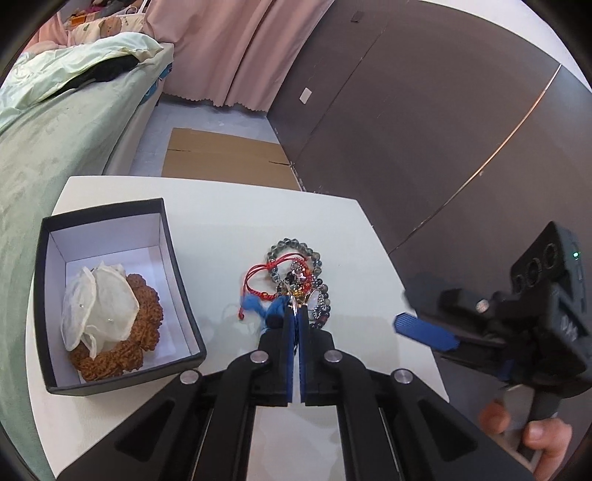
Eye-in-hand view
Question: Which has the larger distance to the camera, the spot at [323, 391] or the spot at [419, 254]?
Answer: The spot at [419, 254]

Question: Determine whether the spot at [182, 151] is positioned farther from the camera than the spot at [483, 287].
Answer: Yes

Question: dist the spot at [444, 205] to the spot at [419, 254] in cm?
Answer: Approx. 17.1 centimetres

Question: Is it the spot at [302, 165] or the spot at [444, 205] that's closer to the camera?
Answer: The spot at [444, 205]

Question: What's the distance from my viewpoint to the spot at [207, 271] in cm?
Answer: Approx. 19.6 centimetres

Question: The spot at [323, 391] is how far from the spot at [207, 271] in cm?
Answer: Approx. 16.1 centimetres

